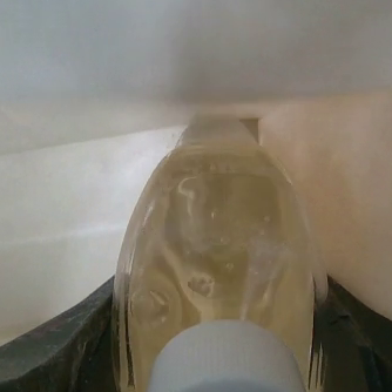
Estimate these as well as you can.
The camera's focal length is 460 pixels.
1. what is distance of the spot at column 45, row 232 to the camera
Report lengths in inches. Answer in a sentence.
The depth at the spot at column 45, row 232 is 9.8 in.
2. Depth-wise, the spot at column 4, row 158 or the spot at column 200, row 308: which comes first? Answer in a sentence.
Between the spot at column 4, row 158 and the spot at column 200, row 308, the one that comes first in depth is the spot at column 200, row 308.
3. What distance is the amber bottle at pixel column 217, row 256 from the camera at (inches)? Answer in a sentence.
The distance from the camera to the amber bottle at pixel column 217, row 256 is 4.4 in.
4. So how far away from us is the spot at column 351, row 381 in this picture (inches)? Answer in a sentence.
The distance between the camera and the spot at column 351, row 381 comes out to 3.1 in.
